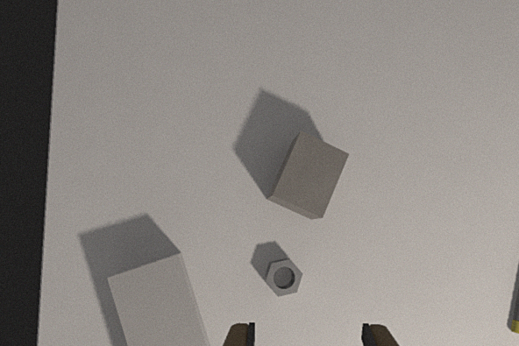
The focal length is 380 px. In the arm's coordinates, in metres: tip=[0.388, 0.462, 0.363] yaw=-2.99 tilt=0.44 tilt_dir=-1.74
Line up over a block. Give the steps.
Block: pixel (162, 327)
Going straight down, the gripper lands at: (241, 258)
Gap right in the image ≈ -0.068 m
Gap up in the image ≈ -0.055 m
Image right, in the arm's axes = (cos(yaw), sin(yaw)) = (cos(-2.99), sin(-2.99)) = (-0.989, -0.151)
Image up, in the arm's axes = (-sin(yaw), cos(yaw)) = (0.151, -0.989)
Move = gap right × image right + gap up × image up = -0.068 × (-0.989, -0.151) + (-0.055) × (0.151, -0.989) = (0.059, 0.065) m
Target = tip + move = (0.388, 0.462) + (0.059, 0.065) = (0.447, 0.527) m
Length of the move = √(0.059² + 0.065²) = 0.088 m
Already lined up (within 0.02 m)? 0.088 ≥ 0.02, so no
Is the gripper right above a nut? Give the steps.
Nut: pixel (293, 282)
Going straight down, the gripper lands at: (241, 258)
Gap right in the image ≈ 0.048 m
Gap up in the image ≈ -0.022 m
Image right, in the arm's axes = (cos(yaw), sin(yaw)) = (cos(-2.99), sin(-2.99)) = (-0.989, -0.151)
Image up, in the arm's axes = (-sin(yaw), cos(yaw)) = (0.151, -0.989)
Move = gap right × image right + gap up × image up = 0.048 × (-0.989, -0.151) + (-0.022) × (0.151, -0.989) = (-0.051, 0.015) m
Target = tip + move = (0.388, 0.462) + (-0.051, 0.015) = (0.337, 0.477) m
Length of the move = √((-0.051)² + 0.015²) = 0.053 m
Lined up (within 0.02 m)? 0.053 ≥ 0.02, so no
